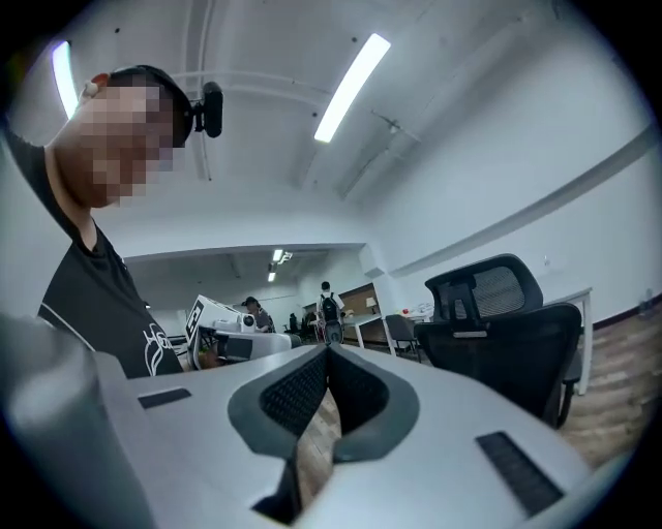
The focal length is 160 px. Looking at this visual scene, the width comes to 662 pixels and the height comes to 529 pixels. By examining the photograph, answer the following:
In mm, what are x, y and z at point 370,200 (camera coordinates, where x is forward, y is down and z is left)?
(2848, -1247, -768)

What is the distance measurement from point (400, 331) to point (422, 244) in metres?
1.276

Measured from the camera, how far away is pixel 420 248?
211.4 centimetres

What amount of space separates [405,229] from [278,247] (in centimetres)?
197.5

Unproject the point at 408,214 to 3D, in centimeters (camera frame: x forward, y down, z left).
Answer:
(221.2, -78.9, -119.0)

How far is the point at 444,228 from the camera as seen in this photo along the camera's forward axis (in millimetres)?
1764

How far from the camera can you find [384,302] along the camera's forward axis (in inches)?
109.91

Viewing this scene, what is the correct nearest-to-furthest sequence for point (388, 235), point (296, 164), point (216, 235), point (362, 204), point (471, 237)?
point (471, 237) → point (216, 235) → point (296, 164) → point (388, 235) → point (362, 204)

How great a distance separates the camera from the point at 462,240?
1.586m

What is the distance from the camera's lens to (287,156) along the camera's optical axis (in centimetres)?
202.8

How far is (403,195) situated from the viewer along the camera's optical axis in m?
2.217

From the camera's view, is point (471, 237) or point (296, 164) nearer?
point (471, 237)

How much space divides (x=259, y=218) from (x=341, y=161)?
1.617 m

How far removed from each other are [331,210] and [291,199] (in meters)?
0.738

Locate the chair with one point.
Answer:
(507, 320)

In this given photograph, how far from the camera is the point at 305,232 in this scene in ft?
7.786

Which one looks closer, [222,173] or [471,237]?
[471,237]

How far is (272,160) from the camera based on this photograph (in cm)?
202.8
